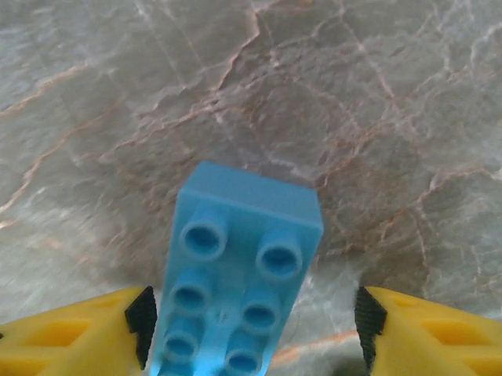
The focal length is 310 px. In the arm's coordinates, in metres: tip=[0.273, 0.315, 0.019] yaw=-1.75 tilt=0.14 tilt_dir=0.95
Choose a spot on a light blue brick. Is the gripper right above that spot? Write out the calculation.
Light blue brick: at (243, 266)
Going straight down, the gripper lands at: (255, 300)
Gap right in the image ≈ -0.001 m
Gap up in the image ≈ 0.025 m
Image right, in the arm's axes = (cos(yaw), sin(yaw)) = (cos(-1.75), sin(-1.75)) = (-0.178, -0.984)
Image up, in the arm's axes = (-sin(yaw), cos(yaw)) = (0.984, -0.178)
Move = gap right × image right + gap up × image up = -0.001 × (-0.178, -0.984) + 0.025 × (0.984, -0.178) = (0.025, -0.003) m
Goal = tip + move = (0.273, 0.315) + (0.025, -0.003) = (0.298, 0.312) m
Distance to move = √(0.025² + (-0.003)²) = 0.025 m
Lined up (within 0.02 m)? 0.025 ≥ 0.02, so no
